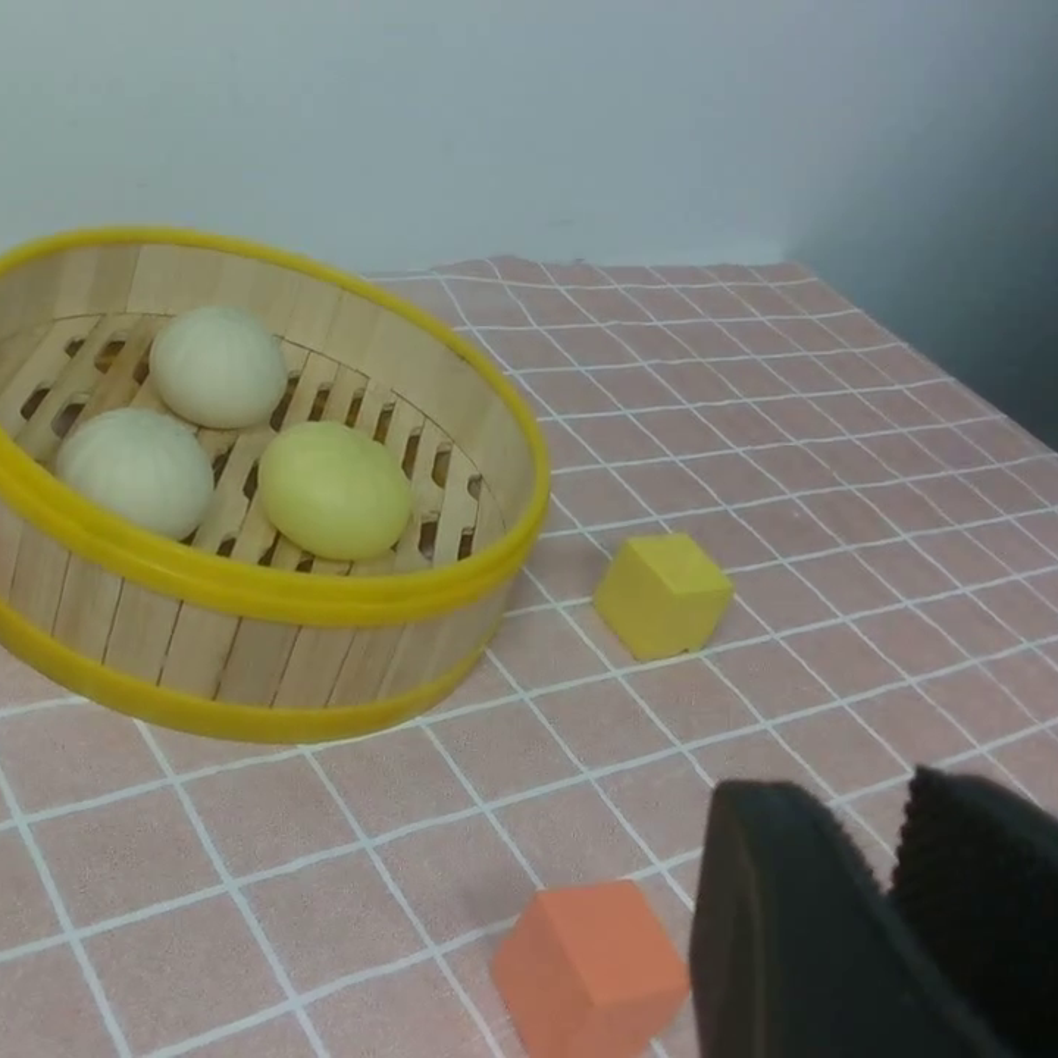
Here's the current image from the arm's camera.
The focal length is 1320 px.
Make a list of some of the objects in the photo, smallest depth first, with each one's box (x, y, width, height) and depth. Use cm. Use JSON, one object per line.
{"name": "orange block", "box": [492, 880, 197, 178], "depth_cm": 34.8}
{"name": "white ball", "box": [54, 407, 161, 132], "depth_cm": 42.0}
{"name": "white ball", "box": [148, 306, 140, 123], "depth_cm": 49.5}
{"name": "yellow block", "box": [594, 533, 139, 128], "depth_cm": 50.7}

